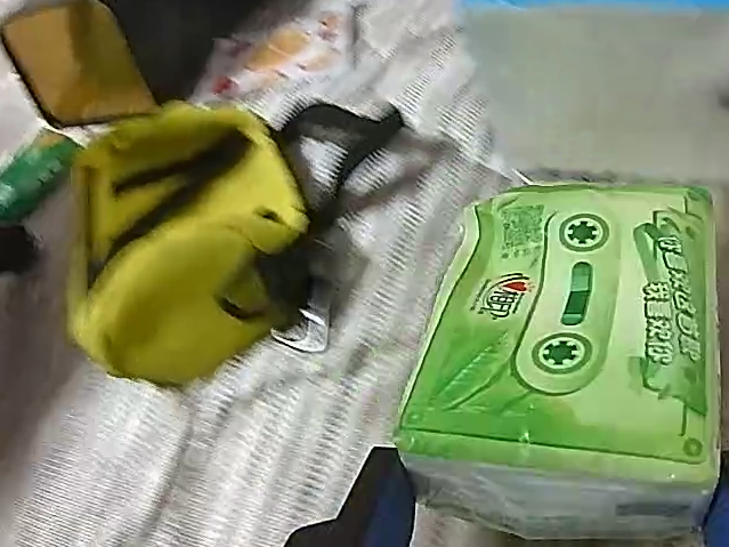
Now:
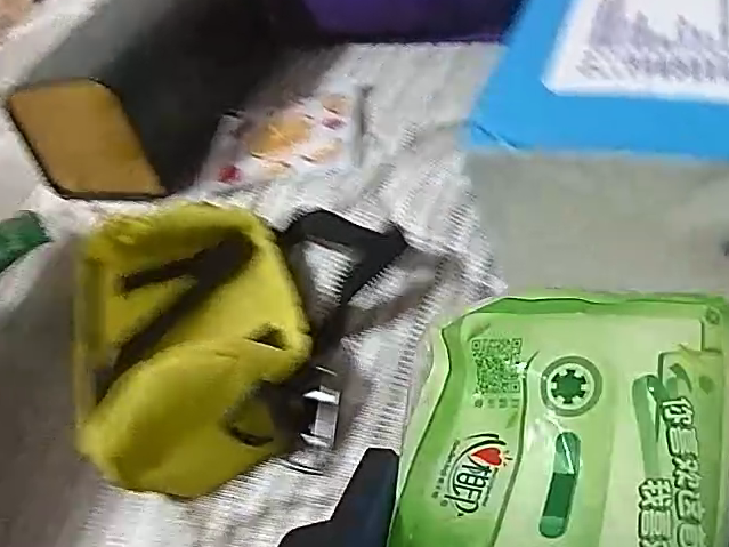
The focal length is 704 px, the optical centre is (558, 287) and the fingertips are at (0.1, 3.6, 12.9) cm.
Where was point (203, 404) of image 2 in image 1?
[196, 276]
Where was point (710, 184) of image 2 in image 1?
[704, 34]
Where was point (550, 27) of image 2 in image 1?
out of view
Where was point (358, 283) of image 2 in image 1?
[353, 166]
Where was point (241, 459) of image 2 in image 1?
[235, 337]
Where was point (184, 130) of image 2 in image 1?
[179, 51]
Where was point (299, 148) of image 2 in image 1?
[294, 58]
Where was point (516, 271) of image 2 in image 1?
[515, 141]
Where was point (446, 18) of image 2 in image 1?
out of view
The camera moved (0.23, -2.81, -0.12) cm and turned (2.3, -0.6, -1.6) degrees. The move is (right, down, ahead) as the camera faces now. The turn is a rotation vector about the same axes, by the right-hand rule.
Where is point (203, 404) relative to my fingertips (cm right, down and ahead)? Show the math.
Match in image 1: (196, 276)
Lens distortion: too large to triangulate
Estimated depth ≈ 16.3 cm
Right of the camera ≈ -9.1 cm
Down from the camera ≈ 3.0 cm
From the fingertips = (right, down, depth) − fingertips = (-9.1, 3.0, 16.3) − (0.1, 3.6, 12.9) = (-9.2, -0.6, 3.4) cm
Between the fingers? no
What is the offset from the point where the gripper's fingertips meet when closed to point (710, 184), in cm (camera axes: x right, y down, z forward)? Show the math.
Match in image 1: (704, 34)
Lens distortion: too large to triangulate
Estimated depth ≈ 15.4 cm
Right of the camera = (x − centre x) × depth / focal length = (710 − 558) × 15.4 / 704 = 3.3 cm
Down from the camera = (y − centre y) × depth / focal length = (184 − 287) × 15.4 / 704 = -2.3 cm
From the fingertips = (right, down, depth) − fingertips = (3.3, -2.3, 15.4) − (0.1, 3.6, 12.9) = (3.2, -5.9, 2.5) cm
Between the fingers? no
